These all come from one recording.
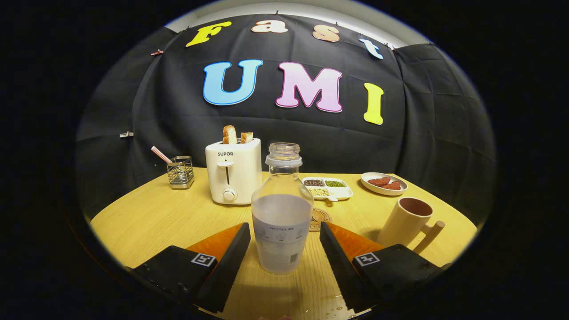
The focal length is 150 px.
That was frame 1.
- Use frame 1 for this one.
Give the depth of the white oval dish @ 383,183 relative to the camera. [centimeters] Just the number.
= 48.2
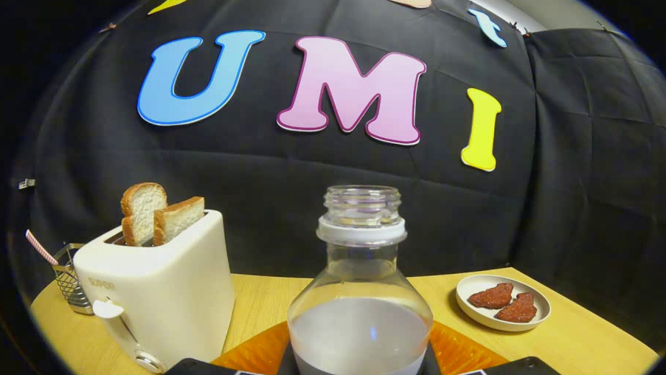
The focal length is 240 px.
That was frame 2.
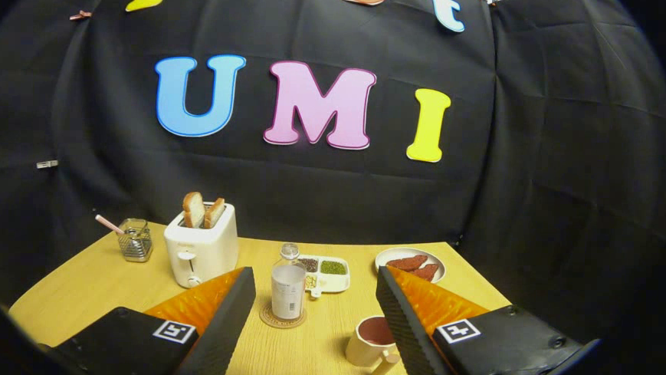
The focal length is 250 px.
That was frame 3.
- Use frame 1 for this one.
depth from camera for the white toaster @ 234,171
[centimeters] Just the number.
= 29.5
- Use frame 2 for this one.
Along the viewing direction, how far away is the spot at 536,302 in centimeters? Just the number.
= 29.5
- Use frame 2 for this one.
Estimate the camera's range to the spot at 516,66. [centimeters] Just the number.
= 67.2
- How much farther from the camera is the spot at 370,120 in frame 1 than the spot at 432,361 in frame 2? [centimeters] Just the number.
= 65.1
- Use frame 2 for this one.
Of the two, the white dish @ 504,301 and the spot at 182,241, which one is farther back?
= white dish @ 504,301
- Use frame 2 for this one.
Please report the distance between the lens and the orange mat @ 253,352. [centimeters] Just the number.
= 8.3
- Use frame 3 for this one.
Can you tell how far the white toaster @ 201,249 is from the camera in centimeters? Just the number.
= 41.0
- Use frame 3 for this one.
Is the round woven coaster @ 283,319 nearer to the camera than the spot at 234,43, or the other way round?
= round woven coaster @ 283,319
